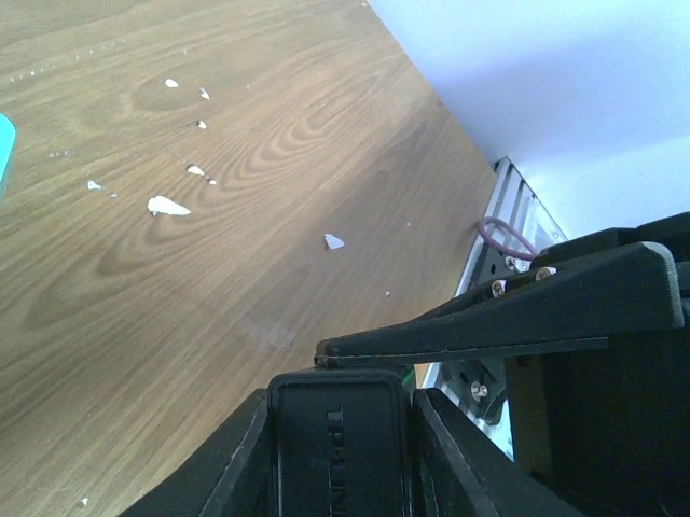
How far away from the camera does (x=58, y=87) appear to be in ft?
0.72

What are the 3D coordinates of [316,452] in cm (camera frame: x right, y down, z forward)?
(-0.5, 3.4, 7.5)

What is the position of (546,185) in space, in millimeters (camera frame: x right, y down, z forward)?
(299, -114, 621)

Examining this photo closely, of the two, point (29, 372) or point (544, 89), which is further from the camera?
point (544, 89)

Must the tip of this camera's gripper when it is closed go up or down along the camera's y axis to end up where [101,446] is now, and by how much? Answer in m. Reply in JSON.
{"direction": "down", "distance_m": 0.042}

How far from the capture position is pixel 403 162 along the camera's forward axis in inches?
16.71

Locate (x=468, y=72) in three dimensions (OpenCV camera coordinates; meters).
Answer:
(0.165, -0.252, 0.555)

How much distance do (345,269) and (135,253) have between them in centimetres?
14.4

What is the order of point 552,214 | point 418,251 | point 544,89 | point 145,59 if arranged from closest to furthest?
1. point 145,59
2. point 418,251
3. point 544,89
4. point 552,214

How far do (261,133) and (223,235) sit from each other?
0.10 m

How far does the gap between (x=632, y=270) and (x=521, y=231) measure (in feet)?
1.61

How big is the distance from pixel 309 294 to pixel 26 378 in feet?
0.51

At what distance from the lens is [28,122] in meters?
0.20

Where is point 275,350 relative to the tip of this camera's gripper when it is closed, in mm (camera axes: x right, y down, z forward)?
(-40, 17, 151)

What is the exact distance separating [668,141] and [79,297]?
2.108 feet

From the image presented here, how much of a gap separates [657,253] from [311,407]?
3.14 inches

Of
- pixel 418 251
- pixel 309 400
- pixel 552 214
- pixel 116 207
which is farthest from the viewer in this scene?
pixel 552 214

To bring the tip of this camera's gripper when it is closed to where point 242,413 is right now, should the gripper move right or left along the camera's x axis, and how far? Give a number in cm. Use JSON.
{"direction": "left", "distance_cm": 1.9}

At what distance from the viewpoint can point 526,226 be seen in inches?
22.42

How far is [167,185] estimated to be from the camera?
0.24m

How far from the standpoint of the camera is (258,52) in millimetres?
339

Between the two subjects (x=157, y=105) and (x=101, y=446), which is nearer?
(x=101, y=446)

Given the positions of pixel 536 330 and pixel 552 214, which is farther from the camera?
pixel 552 214

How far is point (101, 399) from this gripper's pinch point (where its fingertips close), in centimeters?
13.7

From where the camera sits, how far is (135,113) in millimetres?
244

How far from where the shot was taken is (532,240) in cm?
56.0

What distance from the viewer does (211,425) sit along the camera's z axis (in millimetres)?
206
